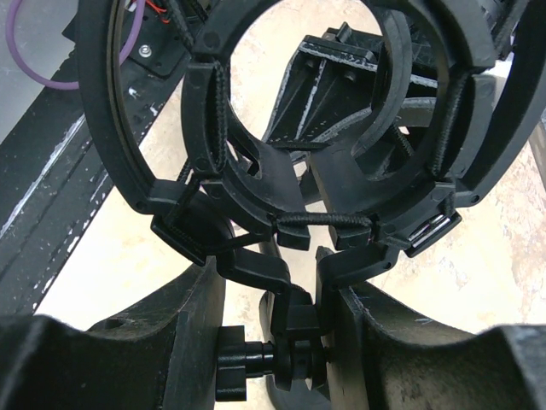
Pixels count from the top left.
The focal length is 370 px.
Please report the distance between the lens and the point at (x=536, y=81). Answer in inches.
about 4in
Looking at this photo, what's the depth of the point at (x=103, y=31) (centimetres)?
about 8cm
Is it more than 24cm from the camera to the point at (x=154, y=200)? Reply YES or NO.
NO
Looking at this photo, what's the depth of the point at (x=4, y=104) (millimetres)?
about 377mm
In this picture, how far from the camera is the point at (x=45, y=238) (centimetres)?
about 37cm
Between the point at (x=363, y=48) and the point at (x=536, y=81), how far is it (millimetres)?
about 126mm
